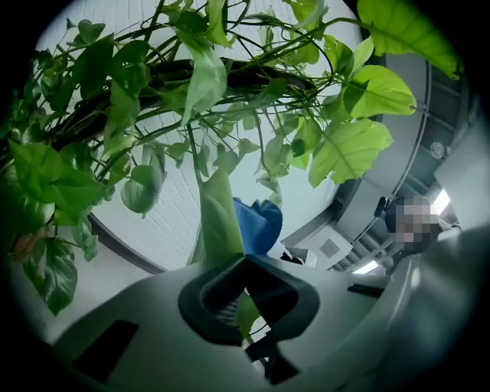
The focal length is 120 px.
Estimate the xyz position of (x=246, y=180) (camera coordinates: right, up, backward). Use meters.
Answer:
(0.020, 0.101, -0.834)

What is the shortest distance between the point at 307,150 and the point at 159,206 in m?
0.838

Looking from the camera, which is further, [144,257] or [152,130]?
[144,257]

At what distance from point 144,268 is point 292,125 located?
1.744 m

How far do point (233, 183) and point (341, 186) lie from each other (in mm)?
2496

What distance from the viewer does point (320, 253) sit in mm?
2469

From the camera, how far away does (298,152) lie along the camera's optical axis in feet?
1.237

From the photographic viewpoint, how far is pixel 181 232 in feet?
2.766

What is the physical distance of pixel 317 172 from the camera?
0.249m

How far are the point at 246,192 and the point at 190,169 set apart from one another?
1.487ft

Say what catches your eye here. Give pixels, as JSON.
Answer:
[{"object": "cloth", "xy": [259, 222]}]

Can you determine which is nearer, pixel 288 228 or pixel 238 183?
pixel 238 183

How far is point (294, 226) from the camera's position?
6.133 ft

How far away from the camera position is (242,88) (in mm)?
217

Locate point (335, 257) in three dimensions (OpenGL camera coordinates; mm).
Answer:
(2145, -1479, -2066)

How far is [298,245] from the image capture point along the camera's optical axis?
76.97 inches

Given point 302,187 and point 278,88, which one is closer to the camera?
point 278,88

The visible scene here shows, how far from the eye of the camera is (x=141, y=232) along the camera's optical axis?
0.672 meters
